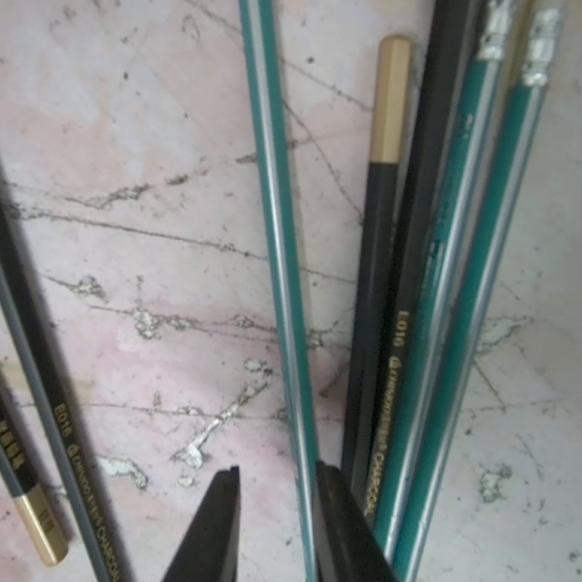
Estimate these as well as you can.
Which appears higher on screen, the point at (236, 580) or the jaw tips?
the jaw tips

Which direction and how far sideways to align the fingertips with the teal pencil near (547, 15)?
5.9 cm right

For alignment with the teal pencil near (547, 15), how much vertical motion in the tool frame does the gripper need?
9.3 cm up

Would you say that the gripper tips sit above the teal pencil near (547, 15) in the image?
no

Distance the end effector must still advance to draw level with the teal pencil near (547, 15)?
3.9 cm

